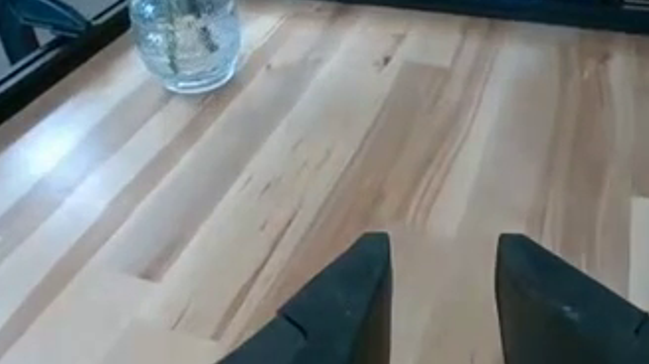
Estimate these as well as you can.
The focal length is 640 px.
lens-to-point at (97, 76) distance ... 49.9 centimeters
the point at (28, 186) depth from viewpoint ... 40.0 centimeters
range offset the point at (501, 26) behind the point at (185, 250) ... 16.3 centimeters
camera-to-point at (194, 244) distance ... 34.8 centimeters
farther one between the point at (519, 133) and the point at (281, 289) ... the point at (519, 133)
true distance the point at (501, 26) to the point at (97, 76) ... 31.8 centimeters
